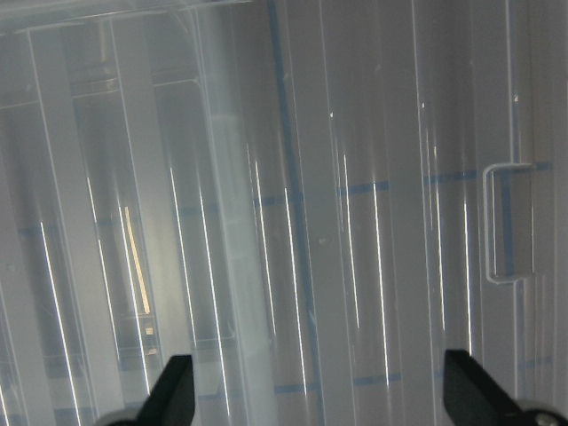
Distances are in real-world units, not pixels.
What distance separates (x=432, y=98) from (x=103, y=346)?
1.611 feet

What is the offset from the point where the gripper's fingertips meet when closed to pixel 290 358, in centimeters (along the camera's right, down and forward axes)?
(-0.9, 12.4, 34.9)

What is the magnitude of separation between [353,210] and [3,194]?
41.1cm

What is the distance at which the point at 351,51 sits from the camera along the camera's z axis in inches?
17.90

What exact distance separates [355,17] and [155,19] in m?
0.219

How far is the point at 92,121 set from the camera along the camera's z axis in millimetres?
467

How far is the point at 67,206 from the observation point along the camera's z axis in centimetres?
48.1

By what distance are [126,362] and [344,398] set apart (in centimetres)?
27.6

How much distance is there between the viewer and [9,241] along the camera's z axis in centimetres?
48.7

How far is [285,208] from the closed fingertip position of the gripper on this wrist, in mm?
328

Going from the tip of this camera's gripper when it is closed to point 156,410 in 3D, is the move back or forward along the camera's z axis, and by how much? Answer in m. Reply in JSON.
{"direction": "back", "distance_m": 0.050}

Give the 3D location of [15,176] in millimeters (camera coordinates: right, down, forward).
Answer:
(-319, -40, 476)

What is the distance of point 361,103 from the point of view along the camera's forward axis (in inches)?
18.21

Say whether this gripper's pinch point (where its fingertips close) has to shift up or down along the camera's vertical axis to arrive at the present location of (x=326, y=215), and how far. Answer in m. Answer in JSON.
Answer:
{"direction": "up", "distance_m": 0.054}

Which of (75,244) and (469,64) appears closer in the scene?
(469,64)

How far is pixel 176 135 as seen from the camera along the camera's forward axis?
468 mm

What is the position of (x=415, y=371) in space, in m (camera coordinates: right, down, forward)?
(0.157, 0.200, 0.508)

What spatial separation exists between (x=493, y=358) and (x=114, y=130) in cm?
52.9

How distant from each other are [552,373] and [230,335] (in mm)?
402

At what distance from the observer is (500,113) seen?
461 mm

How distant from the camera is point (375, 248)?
48.7 centimetres

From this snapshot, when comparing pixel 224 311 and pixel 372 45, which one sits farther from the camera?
pixel 224 311

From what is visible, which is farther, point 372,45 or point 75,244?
point 75,244

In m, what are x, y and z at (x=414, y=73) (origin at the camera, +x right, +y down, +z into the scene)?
(0.140, -0.153, 0.457)

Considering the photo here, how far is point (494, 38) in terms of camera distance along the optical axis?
1.474 feet
